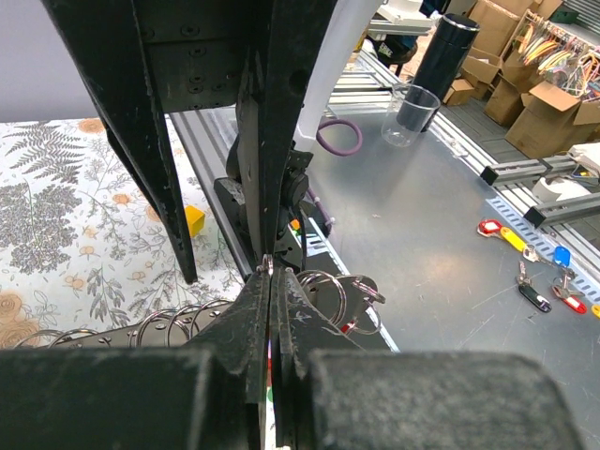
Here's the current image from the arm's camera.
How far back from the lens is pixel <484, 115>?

302.3 cm.

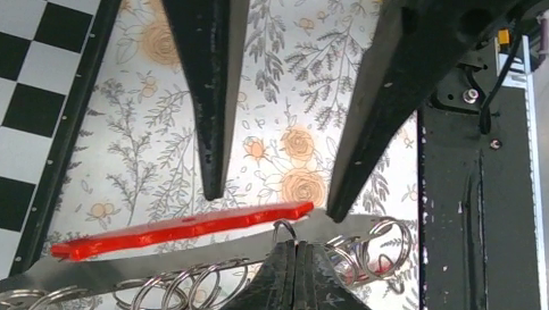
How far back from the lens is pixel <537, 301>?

42.8 cm.

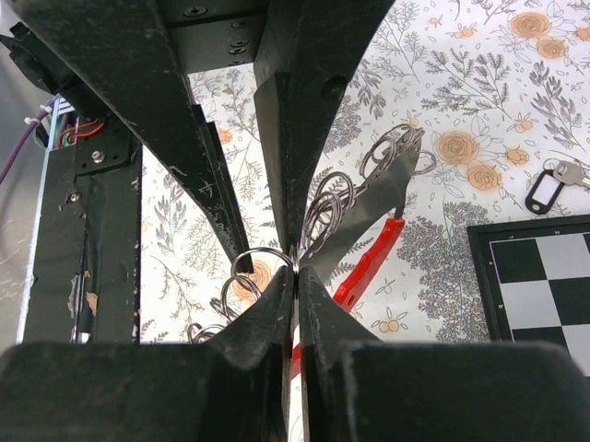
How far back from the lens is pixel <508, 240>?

32.4 cm.

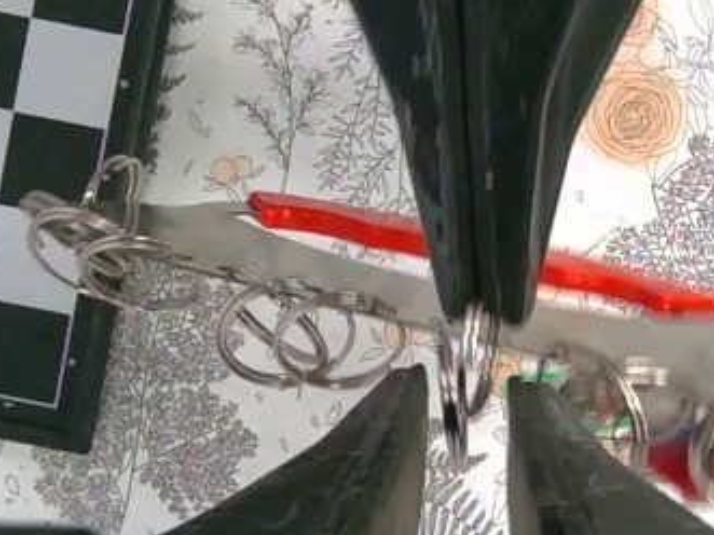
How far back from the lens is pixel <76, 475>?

38.6 cm.

